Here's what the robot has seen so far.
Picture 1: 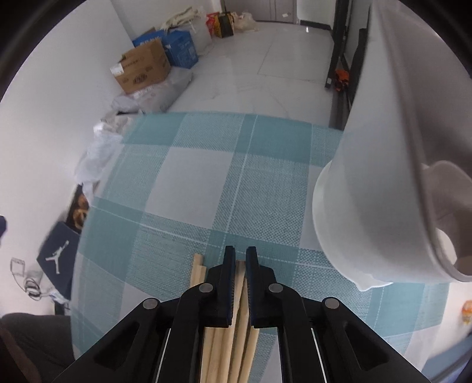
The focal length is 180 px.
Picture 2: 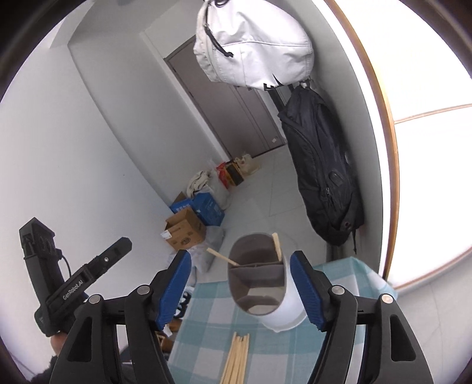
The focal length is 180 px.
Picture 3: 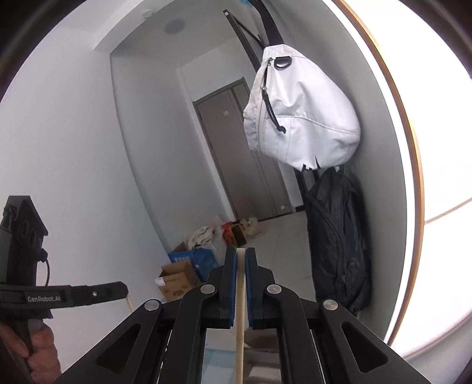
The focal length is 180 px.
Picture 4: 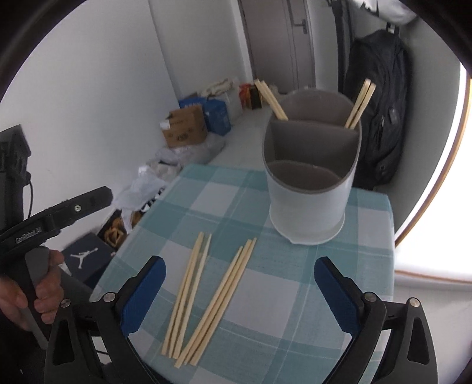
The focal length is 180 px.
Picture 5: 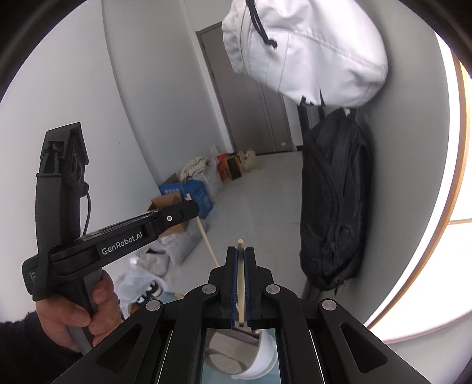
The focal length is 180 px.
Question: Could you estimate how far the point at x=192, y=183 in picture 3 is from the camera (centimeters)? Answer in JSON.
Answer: {"result_cm": 203.8}

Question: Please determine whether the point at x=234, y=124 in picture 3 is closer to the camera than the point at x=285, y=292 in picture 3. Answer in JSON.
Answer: {"result": false}

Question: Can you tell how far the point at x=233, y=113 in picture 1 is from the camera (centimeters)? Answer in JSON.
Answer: {"result_cm": 17.6}

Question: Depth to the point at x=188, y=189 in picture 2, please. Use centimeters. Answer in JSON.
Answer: {"result_cm": 158.8}

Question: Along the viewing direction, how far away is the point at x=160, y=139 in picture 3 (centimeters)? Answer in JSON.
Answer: {"result_cm": 165.7}

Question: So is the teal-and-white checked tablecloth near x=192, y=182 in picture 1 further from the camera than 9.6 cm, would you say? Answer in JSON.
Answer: {"result": true}

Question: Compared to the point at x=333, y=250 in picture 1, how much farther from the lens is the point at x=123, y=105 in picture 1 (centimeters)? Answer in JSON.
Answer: {"result_cm": 60.2}

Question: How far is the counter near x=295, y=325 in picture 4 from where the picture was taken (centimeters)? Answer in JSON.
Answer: {"result_cm": 16.5}

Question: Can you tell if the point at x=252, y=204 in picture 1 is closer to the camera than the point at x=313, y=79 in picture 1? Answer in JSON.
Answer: {"result": true}

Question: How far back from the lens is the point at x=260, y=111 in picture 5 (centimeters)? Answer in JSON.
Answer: {"result_cm": 208.9}

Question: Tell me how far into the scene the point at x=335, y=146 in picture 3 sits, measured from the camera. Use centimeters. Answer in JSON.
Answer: {"result_cm": 28.0}

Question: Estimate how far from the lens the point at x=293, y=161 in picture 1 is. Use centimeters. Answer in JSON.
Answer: {"result_cm": 15.0}

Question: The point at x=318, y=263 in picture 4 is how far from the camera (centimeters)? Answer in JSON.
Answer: {"result_cm": 9.5}

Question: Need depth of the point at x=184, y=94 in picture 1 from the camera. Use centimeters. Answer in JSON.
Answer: {"result_cm": 81.8}

